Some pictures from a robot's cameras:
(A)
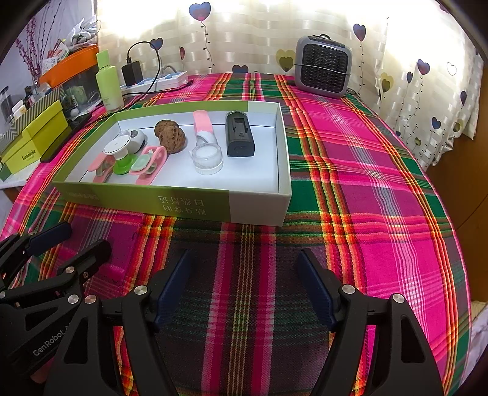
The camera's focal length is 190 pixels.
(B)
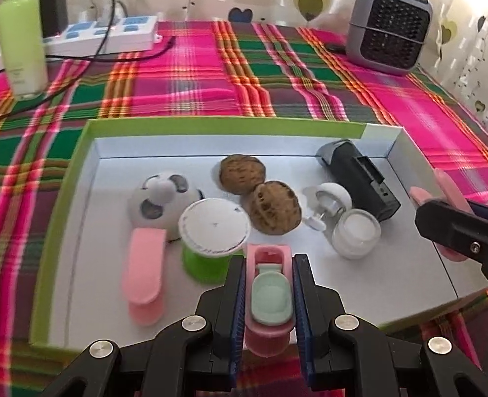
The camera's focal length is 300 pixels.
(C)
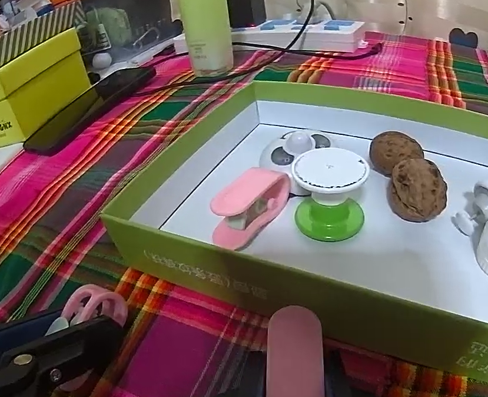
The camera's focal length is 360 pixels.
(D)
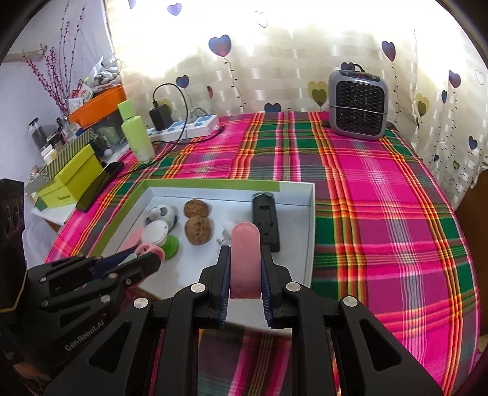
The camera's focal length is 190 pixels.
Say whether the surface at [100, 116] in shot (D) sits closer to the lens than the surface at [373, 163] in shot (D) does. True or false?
False.

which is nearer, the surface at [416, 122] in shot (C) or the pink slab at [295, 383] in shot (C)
The pink slab at [295, 383] in shot (C).

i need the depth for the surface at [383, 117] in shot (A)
0.445 meters.

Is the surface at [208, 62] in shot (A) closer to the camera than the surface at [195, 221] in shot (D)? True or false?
False.

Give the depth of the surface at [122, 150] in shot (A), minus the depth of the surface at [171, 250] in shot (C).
0.020 meters.

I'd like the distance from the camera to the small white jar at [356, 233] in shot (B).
0.166 meters.

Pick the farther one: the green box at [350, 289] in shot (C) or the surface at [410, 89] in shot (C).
The surface at [410, 89] in shot (C).

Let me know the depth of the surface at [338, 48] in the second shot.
0.404 meters.

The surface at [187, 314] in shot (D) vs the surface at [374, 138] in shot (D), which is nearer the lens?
The surface at [187, 314] in shot (D).

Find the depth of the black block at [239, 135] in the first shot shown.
0.172 meters.

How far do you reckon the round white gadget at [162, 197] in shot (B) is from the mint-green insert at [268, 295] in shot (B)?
0.088 meters.

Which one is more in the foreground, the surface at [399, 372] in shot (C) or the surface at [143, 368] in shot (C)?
The surface at [399, 372] in shot (C).

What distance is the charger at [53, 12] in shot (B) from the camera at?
0.278 meters.

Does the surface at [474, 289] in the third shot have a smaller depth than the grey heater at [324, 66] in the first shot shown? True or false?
True.

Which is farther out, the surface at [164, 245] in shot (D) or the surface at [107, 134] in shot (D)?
The surface at [107, 134] in shot (D).

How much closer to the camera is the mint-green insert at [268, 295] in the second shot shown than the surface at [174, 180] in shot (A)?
0.062 meters.

